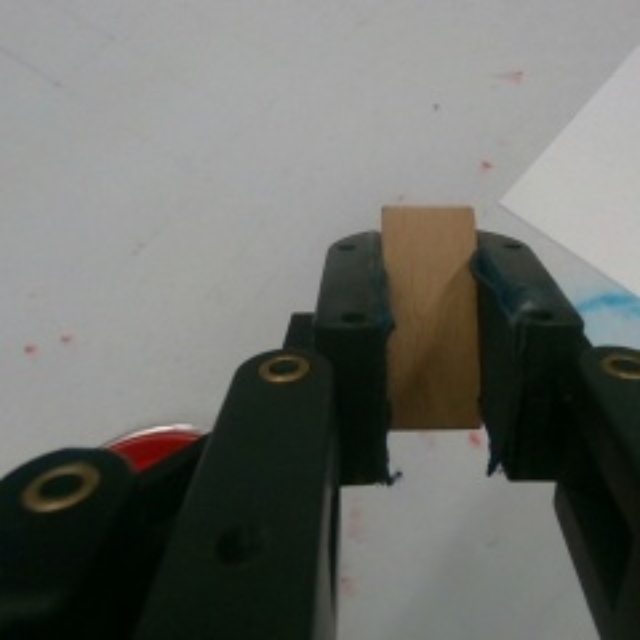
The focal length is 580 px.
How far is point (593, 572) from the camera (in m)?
0.074
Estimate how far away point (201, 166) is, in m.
0.214
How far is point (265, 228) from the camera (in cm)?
20.4
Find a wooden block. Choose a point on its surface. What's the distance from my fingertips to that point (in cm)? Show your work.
Where the fingertips would meet: at (420, 295), depth ≈ 10.8 cm
Wooden block: at (428, 233), depth ≈ 10.4 cm
Ahead = object depth − fingertip depth = 10.4 − 10.8 = -0.4 cm
Right of the fingertips ≈ 0.1 cm
Down from the fingertips ≈ -1.1 cm
Total distance = √(ahead² + right² + down²) = √((-0.4)² + 0.1² + (-1.1)²) = 1.2 cm
